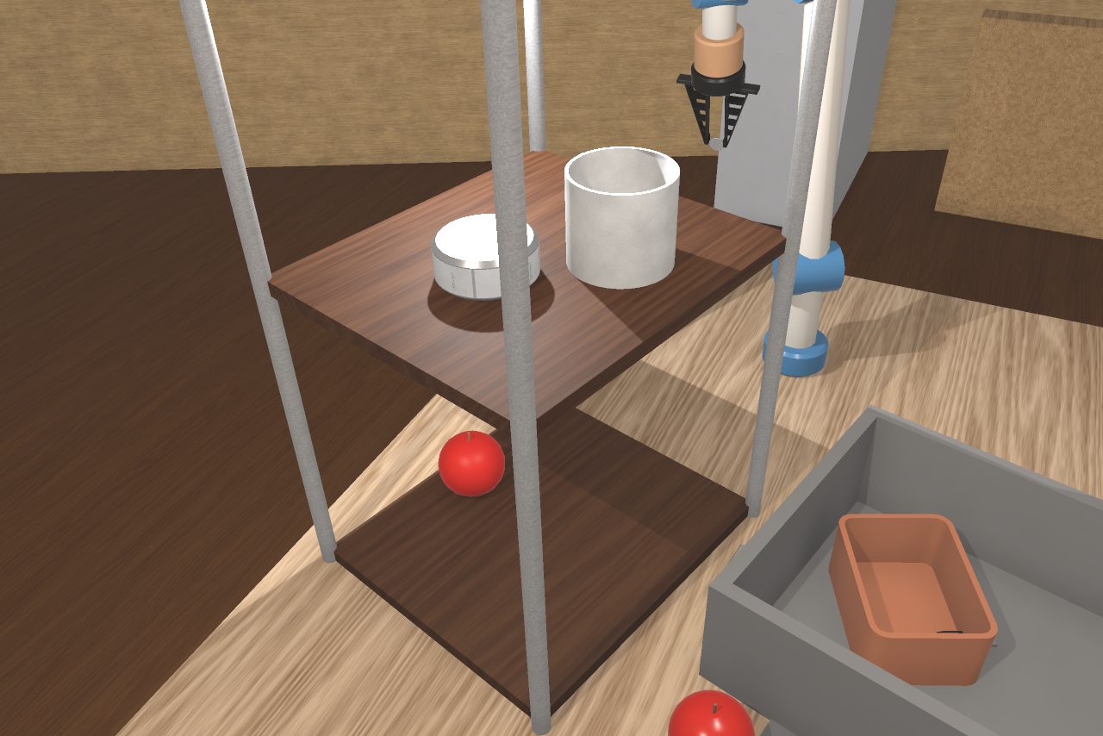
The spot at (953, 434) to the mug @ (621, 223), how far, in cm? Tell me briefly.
Approximately 59.6 cm.
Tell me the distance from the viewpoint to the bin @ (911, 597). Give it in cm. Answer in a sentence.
It's 87.6 cm away.
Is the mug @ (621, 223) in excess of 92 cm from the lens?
Nope.
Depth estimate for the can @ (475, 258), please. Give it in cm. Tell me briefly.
Estimated at 69.3 cm.
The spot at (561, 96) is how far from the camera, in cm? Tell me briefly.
Roughly 312.1 cm from the viewpoint.
